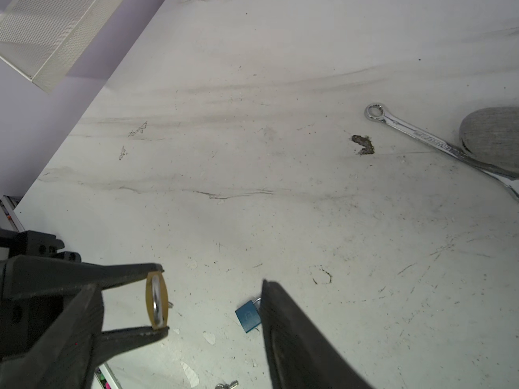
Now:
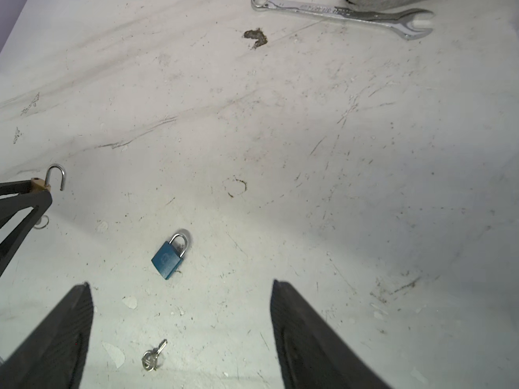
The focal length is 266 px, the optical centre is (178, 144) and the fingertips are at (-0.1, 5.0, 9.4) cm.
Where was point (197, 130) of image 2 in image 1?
[292, 211]
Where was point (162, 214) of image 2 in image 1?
[248, 274]
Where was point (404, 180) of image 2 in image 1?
[486, 332]
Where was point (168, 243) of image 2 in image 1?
[252, 303]
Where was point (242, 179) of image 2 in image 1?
[328, 271]
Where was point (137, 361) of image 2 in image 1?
[210, 388]
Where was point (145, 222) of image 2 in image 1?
[231, 274]
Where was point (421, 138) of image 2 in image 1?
[512, 300]
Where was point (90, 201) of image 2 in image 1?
[183, 237]
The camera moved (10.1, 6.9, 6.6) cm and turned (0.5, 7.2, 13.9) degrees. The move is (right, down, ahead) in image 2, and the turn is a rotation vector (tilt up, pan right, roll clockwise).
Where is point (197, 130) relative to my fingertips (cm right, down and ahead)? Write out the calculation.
Match in image 1: (292, 211)
Lens distortion: small
Without the rotation = (292, 211) rotated by (-0.5, -7.2, -13.9) degrees = (267, 186)
Disparity in x = 267 − 197 = 70 px
Pixels from centre = 267 − 178 = 89 px
Depth = (focal length × move right − pixels from centre × move ahead) / disparity = (266 × 10.1 − 89 × 6.6) / 70 = (2686.6 − 587.4) / 70 = 2099.2 / 70 = 30.0 cm
Right of the camera = (x − centre x) × depth / focal length = (197 − 178) × 30.0 / 266 = 2.1 cm
Down from the camera = (y − centre y) × depth / focal length = (130 − 144) × 30.0 / 266 = -1.6 cm
Offset = (right, down, depth) − fingertips = (2.1, -1.6, 30.0) − (-0.1, 5.0, 9.4) = (2.2, -6.6, 20.6) cm
Would the fingertips close on that exact spot? no
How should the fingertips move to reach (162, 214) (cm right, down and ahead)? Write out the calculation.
Match in image 1: (248, 274)
Lens distortion: small
Without the rotation = (248, 274) rotated by (-0.5, -7.2, -13.9) degrees = (242, 257)
Disparity in x = 242 − 162 = 80 px
Pixels from centre = 242 − 178 = 64 px
Depth = (focal length × move right − pixels from centre × move ahead) / disparity = (266 × 10.1 − 64 × 6.6) / 80 = (2686.6 − 422.4) / 80 = 2264.2 / 80 = 28.3 cm
Right of the camera ≈ -1.7 cm
Down from the camera ≈ 6.9 cm
Offset = (right, down, depth) − fingertips = (-1.7, 6.9, 28.3) − (-0.1, 5.0, 9.4) = (-1.6, 1.9, 18.9) cm
Would the fingertips close on that exact spot? no
